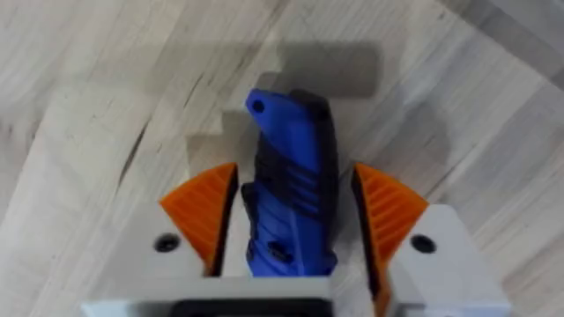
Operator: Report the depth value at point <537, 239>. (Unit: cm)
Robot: It's about 22.5cm away.
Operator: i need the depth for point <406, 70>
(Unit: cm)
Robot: Around 18.6cm.
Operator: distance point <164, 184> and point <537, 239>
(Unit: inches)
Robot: Around 10.4in, point to point.
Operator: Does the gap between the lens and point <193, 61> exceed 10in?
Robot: No.
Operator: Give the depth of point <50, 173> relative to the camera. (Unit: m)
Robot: It's about 0.225m away.
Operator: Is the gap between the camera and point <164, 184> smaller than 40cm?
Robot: Yes.
